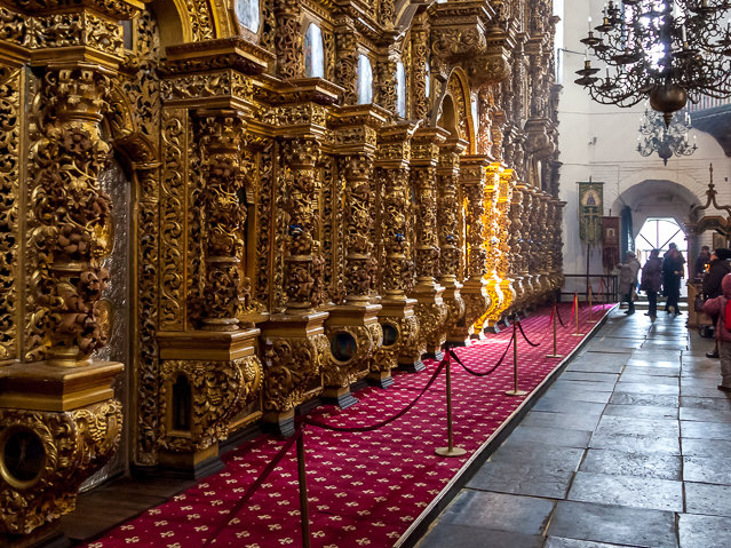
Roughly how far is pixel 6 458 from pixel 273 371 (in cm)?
310

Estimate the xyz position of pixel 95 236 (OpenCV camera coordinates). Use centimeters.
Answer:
(-156, -22, 418)

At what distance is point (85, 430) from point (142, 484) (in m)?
1.69

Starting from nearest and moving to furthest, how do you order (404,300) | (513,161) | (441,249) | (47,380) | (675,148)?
(47,380) → (404,300) → (441,249) → (513,161) → (675,148)

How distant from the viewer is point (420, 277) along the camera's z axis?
10.9m

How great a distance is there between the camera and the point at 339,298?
8641 mm

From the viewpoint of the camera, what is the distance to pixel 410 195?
10836 millimetres

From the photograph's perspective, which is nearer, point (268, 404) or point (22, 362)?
point (22, 362)

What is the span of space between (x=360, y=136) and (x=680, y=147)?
66.1 ft

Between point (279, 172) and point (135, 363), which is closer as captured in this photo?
point (135, 363)

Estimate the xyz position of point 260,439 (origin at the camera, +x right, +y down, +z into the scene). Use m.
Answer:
(-0.99, 1.56, 6.93)

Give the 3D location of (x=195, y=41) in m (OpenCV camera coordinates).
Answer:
(-1.34, -1.83, 5.57)

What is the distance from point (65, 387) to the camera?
4.01 metres

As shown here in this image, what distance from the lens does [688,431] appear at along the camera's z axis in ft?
24.4

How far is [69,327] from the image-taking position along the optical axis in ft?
13.5

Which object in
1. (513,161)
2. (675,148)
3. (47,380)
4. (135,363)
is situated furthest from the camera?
(675,148)

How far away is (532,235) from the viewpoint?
2030 centimetres

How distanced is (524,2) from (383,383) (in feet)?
47.3

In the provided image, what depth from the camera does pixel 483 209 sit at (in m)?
14.6

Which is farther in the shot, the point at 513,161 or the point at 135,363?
the point at 513,161

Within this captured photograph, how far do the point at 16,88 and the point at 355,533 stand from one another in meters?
3.38

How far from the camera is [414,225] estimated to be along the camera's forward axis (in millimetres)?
10950

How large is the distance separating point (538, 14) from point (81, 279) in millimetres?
20067
